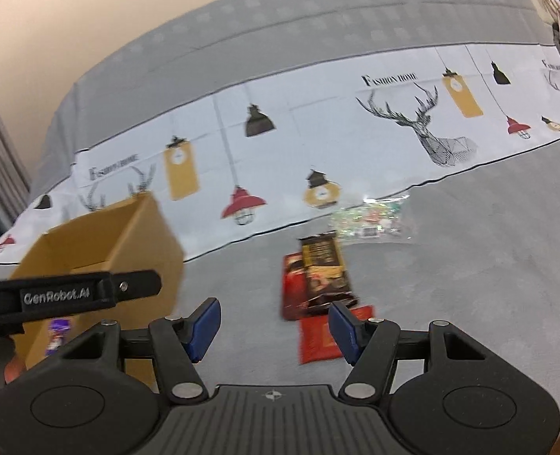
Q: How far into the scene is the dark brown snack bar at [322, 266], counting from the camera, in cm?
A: 34.0
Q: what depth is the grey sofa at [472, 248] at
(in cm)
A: 30.9
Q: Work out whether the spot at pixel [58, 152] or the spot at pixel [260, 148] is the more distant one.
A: spot at pixel [58, 152]
